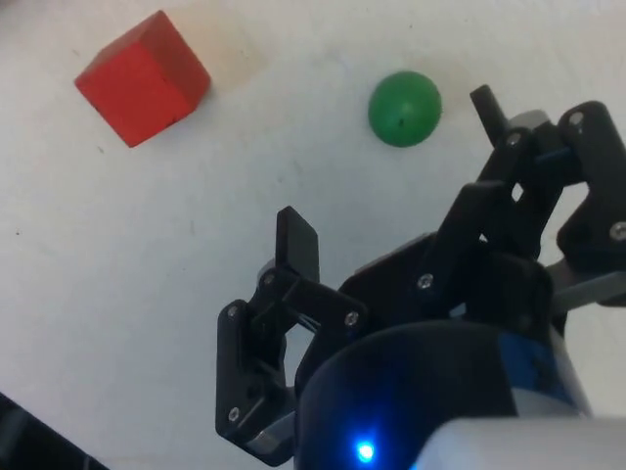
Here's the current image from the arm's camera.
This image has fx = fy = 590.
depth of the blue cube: not in view
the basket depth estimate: not found
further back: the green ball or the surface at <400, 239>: the surface at <400, 239>
